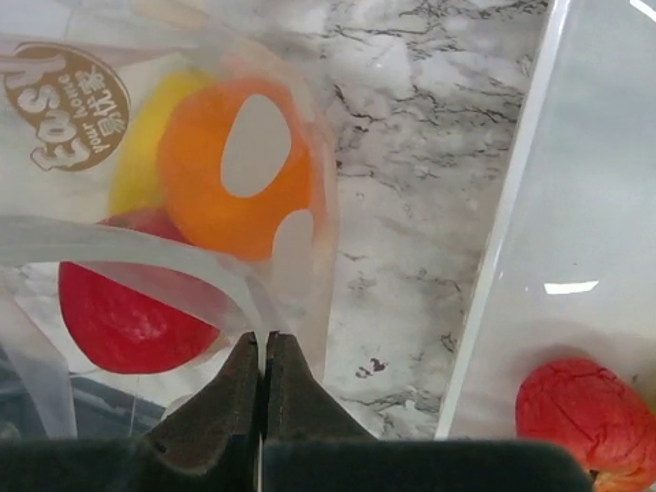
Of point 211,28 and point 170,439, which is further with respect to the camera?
point 211,28

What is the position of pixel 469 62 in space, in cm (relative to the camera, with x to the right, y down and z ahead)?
(6.7, -8.8, 26.5)

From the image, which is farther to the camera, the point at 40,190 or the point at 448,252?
the point at 40,190

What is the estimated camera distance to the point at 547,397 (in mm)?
266

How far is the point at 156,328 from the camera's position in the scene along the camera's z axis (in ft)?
0.702

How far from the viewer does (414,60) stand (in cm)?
27.0

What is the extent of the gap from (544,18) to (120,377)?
1.131 feet

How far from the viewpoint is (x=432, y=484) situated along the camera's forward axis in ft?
0.103

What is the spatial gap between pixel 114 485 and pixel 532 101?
187mm

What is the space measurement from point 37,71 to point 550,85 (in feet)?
0.912

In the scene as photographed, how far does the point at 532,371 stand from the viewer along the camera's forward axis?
30.6 cm

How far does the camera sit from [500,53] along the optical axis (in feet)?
0.856

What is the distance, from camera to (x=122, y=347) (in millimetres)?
216

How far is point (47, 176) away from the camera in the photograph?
323 mm

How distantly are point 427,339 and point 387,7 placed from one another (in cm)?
18.1

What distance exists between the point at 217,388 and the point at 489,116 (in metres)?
0.219

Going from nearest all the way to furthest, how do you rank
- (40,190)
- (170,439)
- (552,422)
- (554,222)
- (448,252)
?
(170,439), (552,422), (554,222), (448,252), (40,190)

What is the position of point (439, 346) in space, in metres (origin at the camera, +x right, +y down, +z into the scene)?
(0.065, 0.059, 0.318)

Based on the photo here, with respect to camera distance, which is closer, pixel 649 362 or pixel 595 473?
pixel 595 473

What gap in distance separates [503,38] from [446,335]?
0.159 m

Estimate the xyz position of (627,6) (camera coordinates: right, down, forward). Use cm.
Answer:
(12.8, -10.3, 24.2)

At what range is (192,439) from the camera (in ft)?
0.245

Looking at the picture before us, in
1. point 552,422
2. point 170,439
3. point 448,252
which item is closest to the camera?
point 170,439
